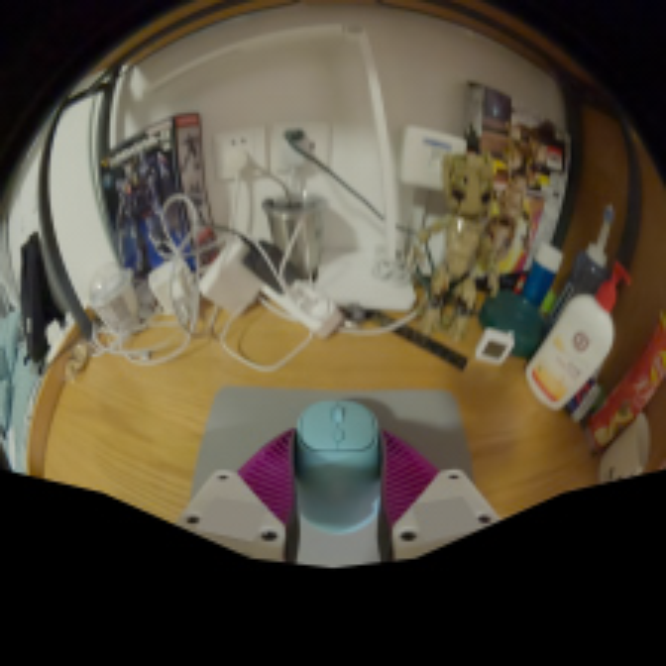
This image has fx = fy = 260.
Prompt: Find the depth of the surface at (x=361, y=411). Give it in cm.
Response: 14

Prompt: Now determine: the surface at (x=129, y=277) or the surface at (x=162, y=489), which is farther from the camera?
Response: surface at (x=129, y=277)

Prompt: What depth does the camera see the surface at (x=117, y=361) at (cm)?
Response: 28

Prompt: Less than 41 cm from the camera: is that where the surface at (x=272, y=254) is?
Response: Yes

Prompt: From where this photo was taken, how far away is the surface at (x=358, y=450) (cm)?
Response: 12

Prompt: So how far away from us is the surface at (x=138, y=426) in this picture (cm)?
Response: 22

